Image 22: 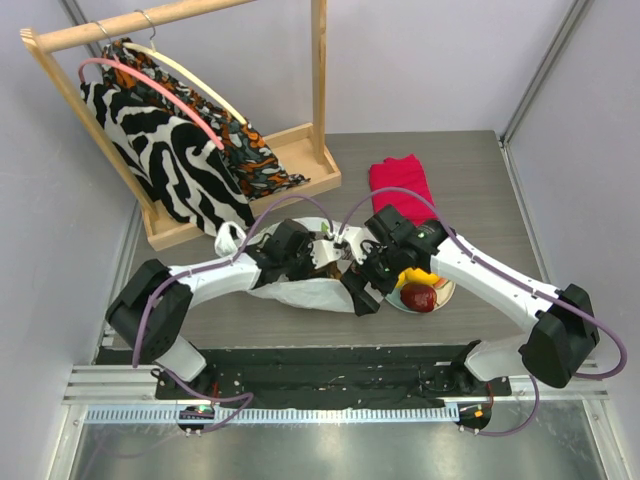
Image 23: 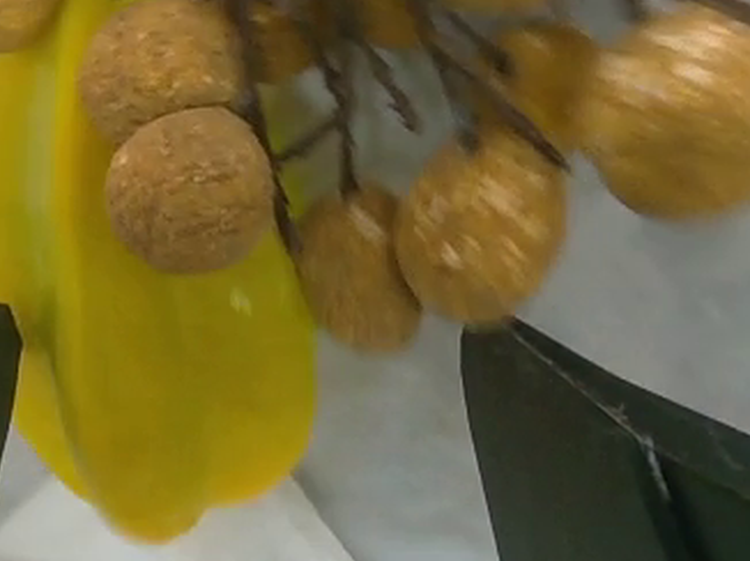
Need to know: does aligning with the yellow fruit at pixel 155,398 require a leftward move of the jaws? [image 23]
yes
